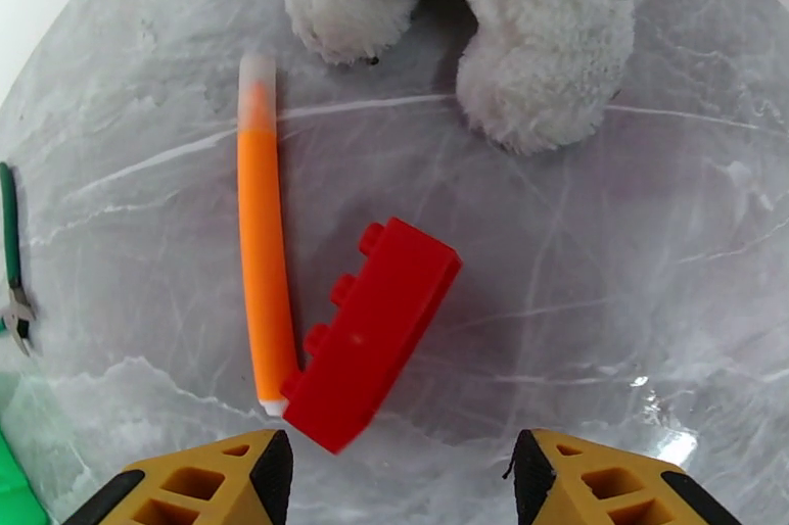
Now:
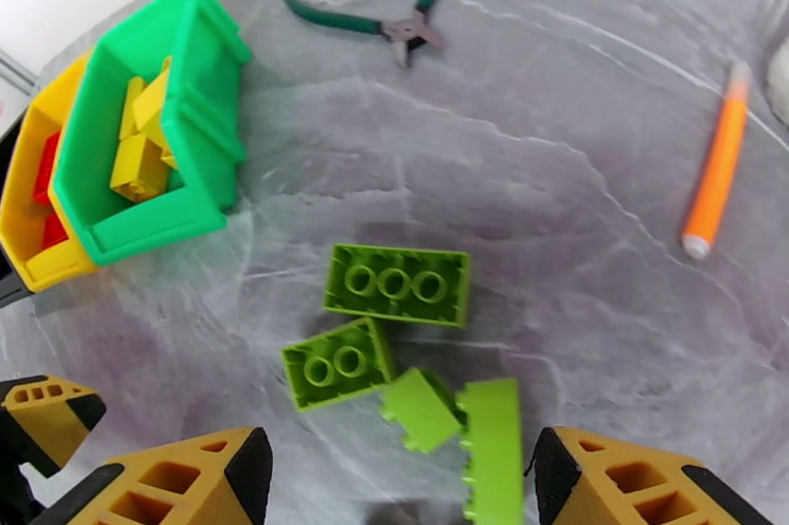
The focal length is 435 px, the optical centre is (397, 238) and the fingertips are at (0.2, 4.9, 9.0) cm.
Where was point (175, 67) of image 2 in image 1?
out of view
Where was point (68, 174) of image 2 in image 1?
out of view
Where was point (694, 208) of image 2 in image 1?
[252, 350]
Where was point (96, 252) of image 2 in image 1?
out of view
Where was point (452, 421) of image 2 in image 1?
out of view
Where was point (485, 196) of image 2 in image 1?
[118, 448]
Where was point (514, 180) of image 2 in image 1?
[122, 422]
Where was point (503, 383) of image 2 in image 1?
out of view
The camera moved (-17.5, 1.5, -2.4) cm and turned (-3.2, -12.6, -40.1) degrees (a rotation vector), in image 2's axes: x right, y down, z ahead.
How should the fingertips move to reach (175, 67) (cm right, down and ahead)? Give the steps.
Same point in image 1: out of view, so can't triangulate
Estimated depth ~ 19.7 cm
Right of the camera ~ -12.1 cm
Down from the camera ~ -9.3 cm
Offset = (right, down, depth) - fingertips = (-12.1, -9.3, 19.7) - (0.2, 4.9, 9.0) = (-12.3, -14.2, 10.7) cm
Would closing now pinch that exact spot? no
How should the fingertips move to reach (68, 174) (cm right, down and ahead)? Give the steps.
Same point in image 1: out of view, so can't triangulate
Estimated depth ~ 21.4 cm
Right of the camera ~ -21.5 cm
Down from the camera ~ -4.2 cm
Offset = (right, down, depth) - fingertips = (-21.5, -4.2, 21.4) - (0.2, 4.9, 9.0) = (-21.7, -9.1, 12.4) cm
Would closing now pinch that exact spot? no
